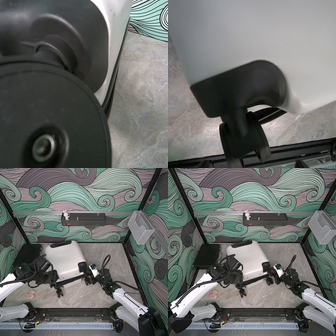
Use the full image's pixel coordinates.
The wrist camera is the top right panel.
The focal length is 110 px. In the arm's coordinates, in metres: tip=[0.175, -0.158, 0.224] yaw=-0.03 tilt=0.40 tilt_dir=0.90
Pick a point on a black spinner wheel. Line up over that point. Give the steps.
Black spinner wheel: pixel (243, 144)
Where the gripper would land: (250, 155)
Error right in the picture: about -0.005 m
Error up in the picture: about 0.010 m
Picture right, in the arm's axes = (cos(yaw), sin(yaw)) = (cos(-0.03), sin(-0.03)) = (1.000, -0.030)
Picture up, in the arm's axes = (-sin(yaw), cos(yaw)) = (0.030, 1.000)
Move = error right * picture right + error up * picture up = -0.005 * (1.000, -0.030) + 0.010 * (0.030, 1.000) = (-0.005, 0.010) m
Goal = tip + move = (0.175, -0.158) + (-0.005, 0.010) = (0.170, -0.148) m
Length of the move = sqrt((-0.005)^2 + 0.010^2) = 0.011 m
Lined up already (within 0.02 m)? 0.011 < 0.02, so yes
